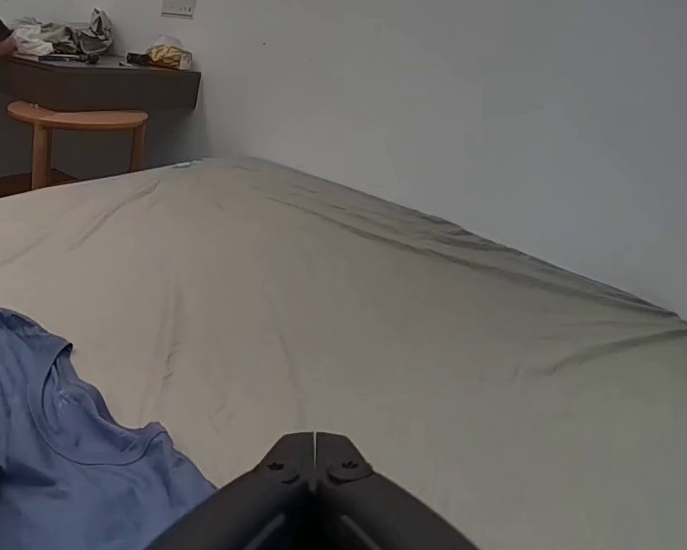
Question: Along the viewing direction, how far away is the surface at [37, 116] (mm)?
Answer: Somewhere near 1051 millimetres.

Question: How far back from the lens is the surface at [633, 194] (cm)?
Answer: Estimated at 111.5 centimetres.

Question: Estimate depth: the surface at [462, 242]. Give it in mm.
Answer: Close to 1245 millimetres.

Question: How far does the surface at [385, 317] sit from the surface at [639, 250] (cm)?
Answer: I'd say 84.0 centimetres.

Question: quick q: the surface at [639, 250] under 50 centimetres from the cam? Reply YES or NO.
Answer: NO

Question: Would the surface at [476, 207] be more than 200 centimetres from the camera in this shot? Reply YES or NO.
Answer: NO

